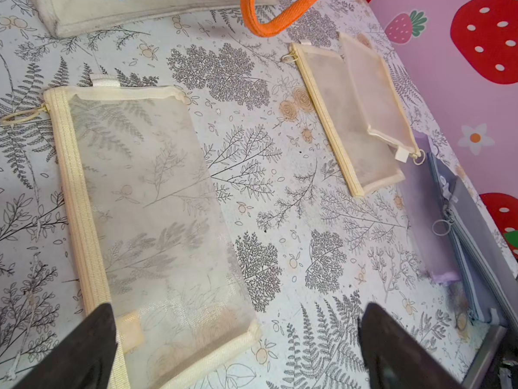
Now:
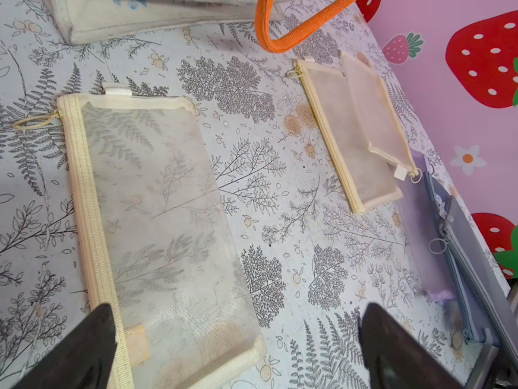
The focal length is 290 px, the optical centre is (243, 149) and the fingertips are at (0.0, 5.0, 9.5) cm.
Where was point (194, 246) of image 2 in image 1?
[186, 234]
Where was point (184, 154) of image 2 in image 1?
[176, 144]
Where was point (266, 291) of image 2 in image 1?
[262, 276]
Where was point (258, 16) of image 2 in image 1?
out of view
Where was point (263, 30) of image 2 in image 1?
[250, 13]
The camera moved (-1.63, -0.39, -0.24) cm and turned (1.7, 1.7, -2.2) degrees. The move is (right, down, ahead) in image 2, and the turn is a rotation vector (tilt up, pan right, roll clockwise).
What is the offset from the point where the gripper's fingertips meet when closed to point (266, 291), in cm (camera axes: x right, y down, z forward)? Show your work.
In image 1: (262, 276)
Lens distortion: small
Without the rotation = (262, 276) rotated by (-1.7, -1.7, 2.2) degrees = (248, 287)
Shift in x = 248 − 266 = -18 px
Pixels from centre = 248 − 243 = 5 px
Depth = (focal length × move right − pixels from centre × move ahead) ÷ shift = (290 × (-1.63) − 5 × (-0.24)) ÷ (-18) = (-472.7 − (-1.2)) ÷ (-18) = -471.5 ÷ (-18) = 26.2 cm
Right of the camera ≈ 2.2 cm
Down from the camera ≈ 12.0 cm
Offset = (right, down, depth) − fingertips = (2.2, 12.0, 26.2) − (0.0, 5.0, 9.5) = (2.2, 7.0, 16.7) cm
Between the fingers? no
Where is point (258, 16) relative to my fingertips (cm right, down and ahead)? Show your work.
In image 1: out of view, so can't triangulate
Depth ≈ 25.4 cm
Right of the camera ≈ 1.4 cm
Down from the camera ≈ -10.9 cm
Offset = (right, down, depth) − fingertips = (1.4, -10.9, 25.4) − (0.0, 5.0, 9.5) = (1.4, -15.9, 15.9) cm
Between the fingers? no
